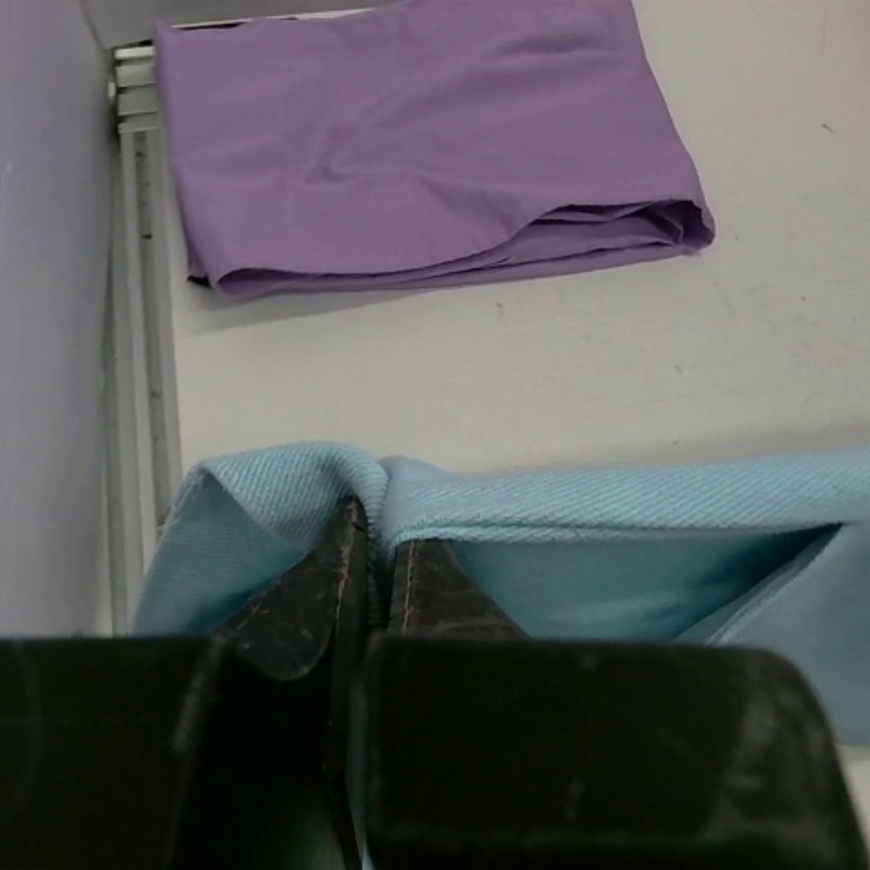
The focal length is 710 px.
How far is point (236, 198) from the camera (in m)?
0.459
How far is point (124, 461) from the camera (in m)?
0.454
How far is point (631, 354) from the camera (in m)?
0.471
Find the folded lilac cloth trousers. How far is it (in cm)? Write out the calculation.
Location: (417, 147)
Opposite edges: (172, 170), (671, 118)
Span in the image = √((671 - 172)² + (170 - 118)²) = 502 px
Real span ≈ 36.0 cm
Distance = focal length · real span / span in the image = 710 · 36.0 / 502 = 50.9 cm
